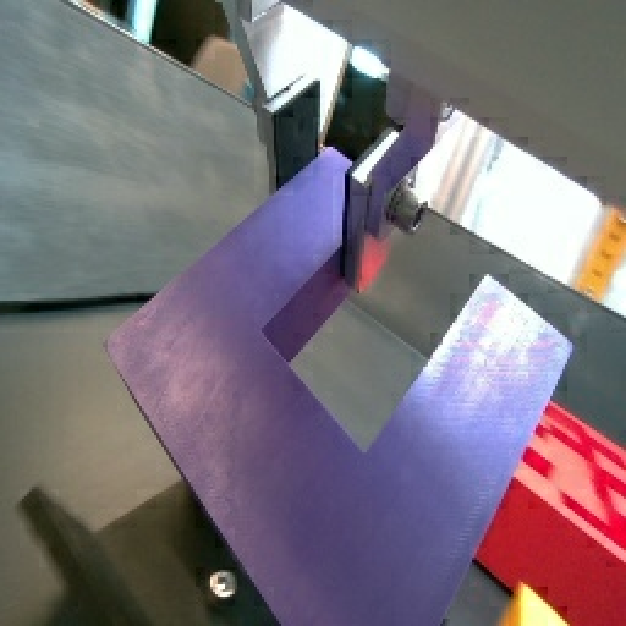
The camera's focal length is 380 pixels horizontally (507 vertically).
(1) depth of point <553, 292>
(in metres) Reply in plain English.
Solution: Depth: 0.490 m.
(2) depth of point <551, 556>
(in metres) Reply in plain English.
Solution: Depth: 0.224 m.
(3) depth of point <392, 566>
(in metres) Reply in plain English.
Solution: Depth: 0.126 m.
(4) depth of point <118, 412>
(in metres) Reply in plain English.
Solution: Depth: 0.216 m.
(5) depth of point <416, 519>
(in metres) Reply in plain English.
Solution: Depth: 0.131 m.
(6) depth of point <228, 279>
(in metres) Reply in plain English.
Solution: Depth: 0.177 m.
